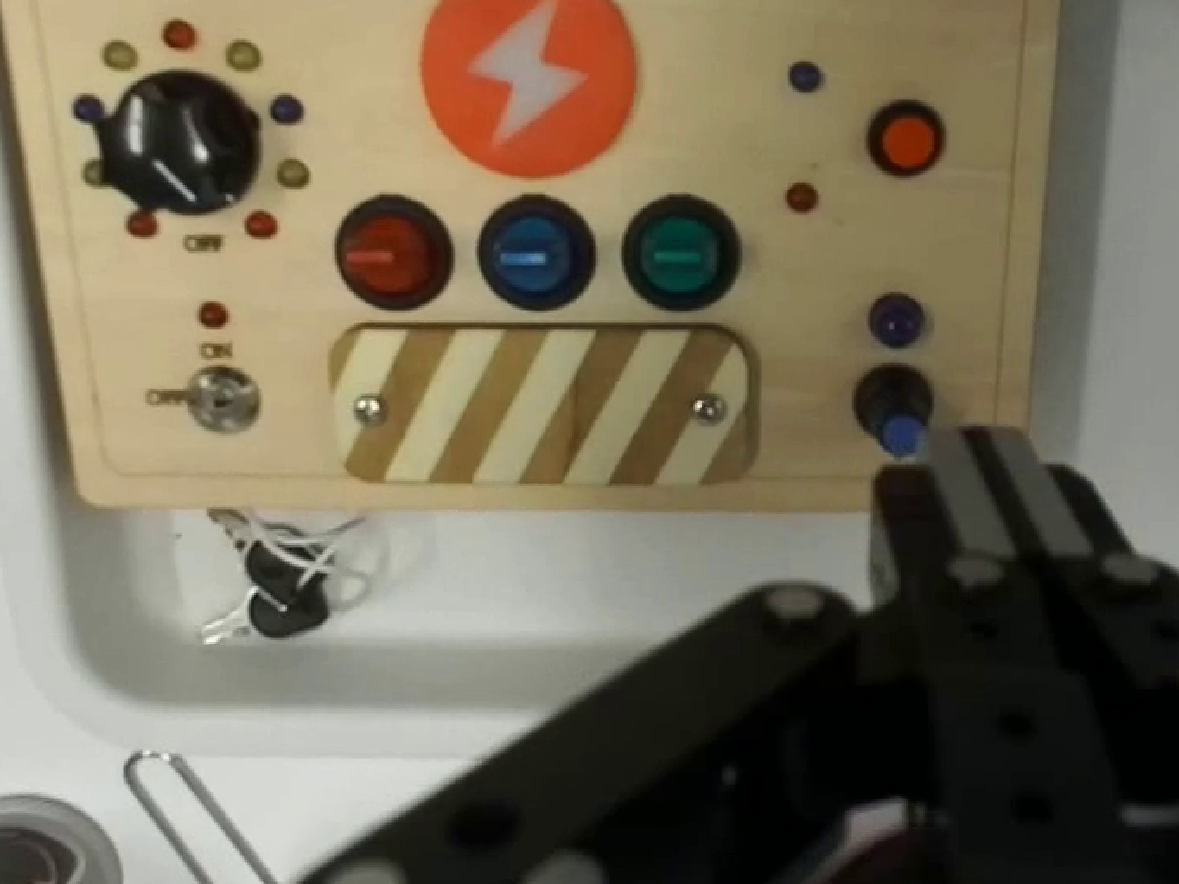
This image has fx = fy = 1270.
(1) How far off is the black dial from whoever took this picture?
Solution: The camera is 23.9 centimeters from the black dial.
(2) How far off is the orange button from whoever took this picture?
Solution: The camera is 24.2 centimeters from the orange button.
(3) Judging by the image, how wide do you think the black dial is?
Solution: Approximately 3.1 centimeters.
